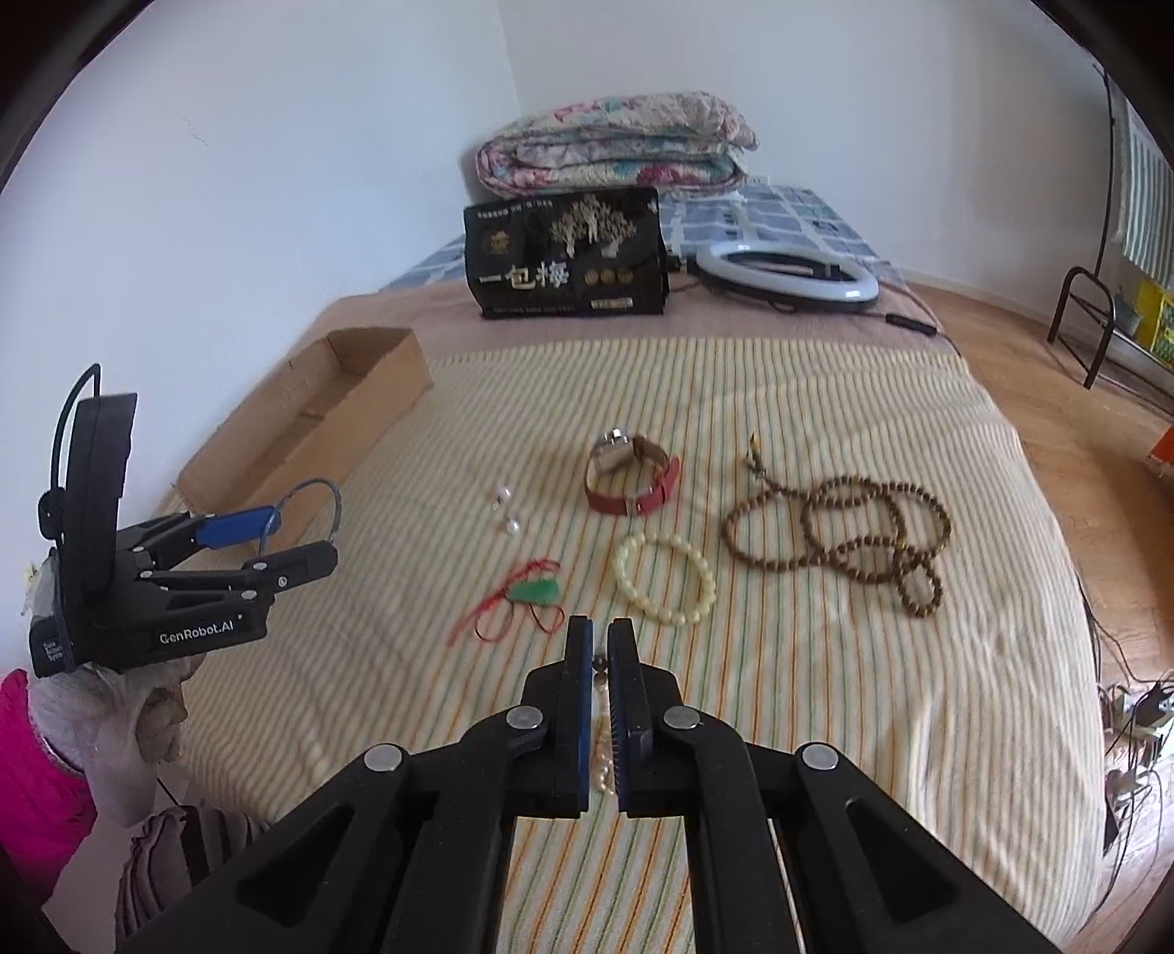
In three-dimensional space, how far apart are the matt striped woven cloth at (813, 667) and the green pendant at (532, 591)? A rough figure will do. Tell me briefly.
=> ~0.16 m
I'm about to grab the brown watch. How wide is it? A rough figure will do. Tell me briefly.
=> Close to 0.06 m.
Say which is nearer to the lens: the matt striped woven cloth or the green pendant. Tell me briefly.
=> the matt striped woven cloth
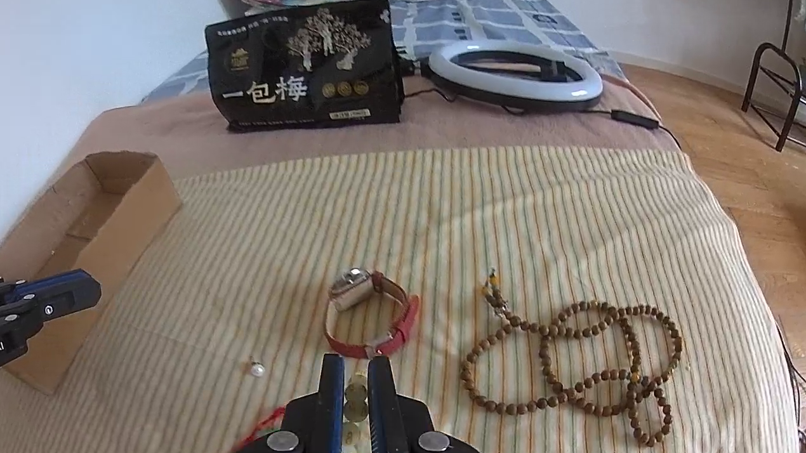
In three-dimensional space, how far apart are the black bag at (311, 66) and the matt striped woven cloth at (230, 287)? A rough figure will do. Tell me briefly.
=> ~0.27 m
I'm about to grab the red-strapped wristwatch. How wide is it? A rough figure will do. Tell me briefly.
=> Close to 0.06 m.
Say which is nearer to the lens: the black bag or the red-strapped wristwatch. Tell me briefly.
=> the red-strapped wristwatch
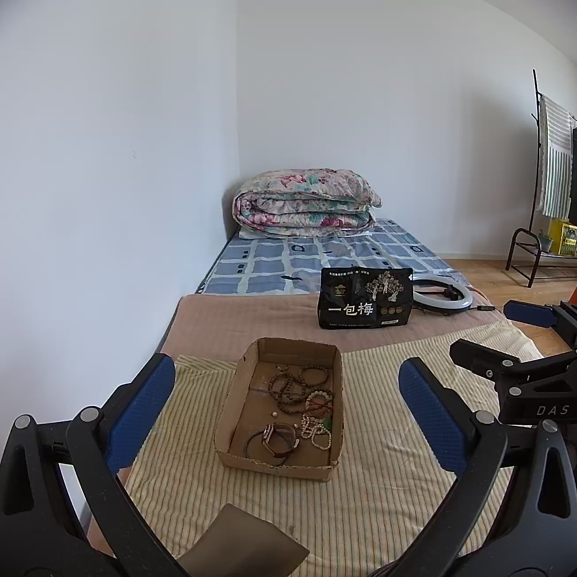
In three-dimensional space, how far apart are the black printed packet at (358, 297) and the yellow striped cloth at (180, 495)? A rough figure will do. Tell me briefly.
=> ~0.55 m
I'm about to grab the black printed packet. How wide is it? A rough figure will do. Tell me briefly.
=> Close to 0.15 m.
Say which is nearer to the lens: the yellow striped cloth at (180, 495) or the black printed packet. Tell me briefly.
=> the yellow striped cloth
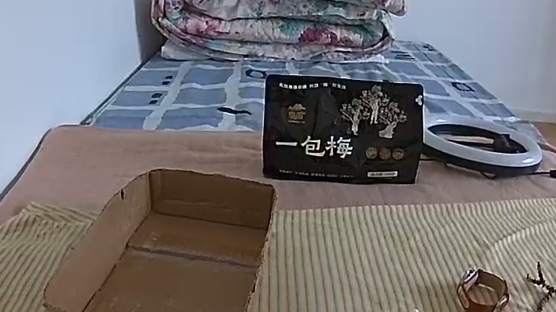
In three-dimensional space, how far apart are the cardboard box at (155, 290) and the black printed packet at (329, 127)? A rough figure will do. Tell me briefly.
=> ~0.35 m
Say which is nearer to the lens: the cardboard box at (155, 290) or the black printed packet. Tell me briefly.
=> the cardboard box
